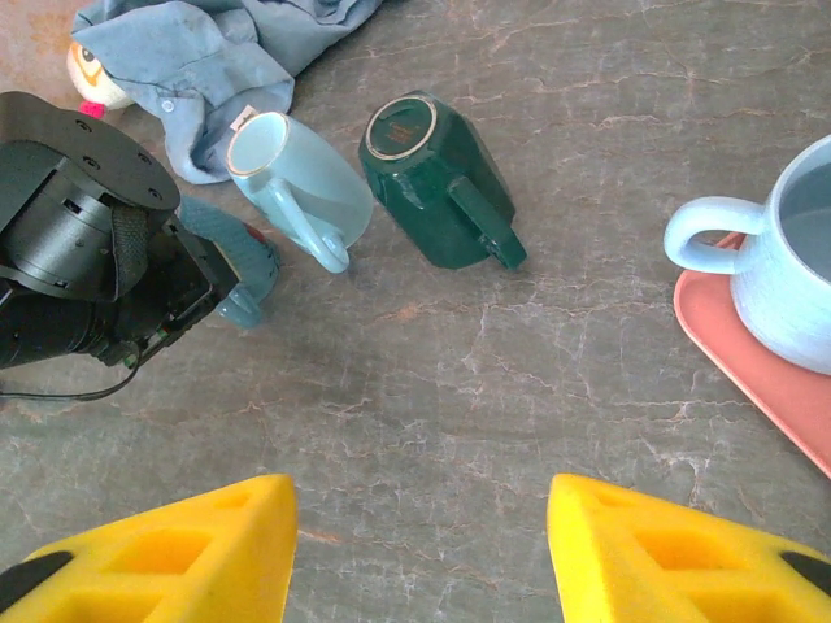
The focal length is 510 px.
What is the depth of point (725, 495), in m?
0.27
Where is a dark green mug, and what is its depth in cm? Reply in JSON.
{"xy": [435, 182], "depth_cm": 30.1}
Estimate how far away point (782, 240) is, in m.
0.22
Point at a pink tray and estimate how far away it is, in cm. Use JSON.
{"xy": [766, 391], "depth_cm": 27.2}
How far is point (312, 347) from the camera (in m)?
0.41
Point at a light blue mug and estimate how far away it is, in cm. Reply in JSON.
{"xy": [300, 188], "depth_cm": 36.8}
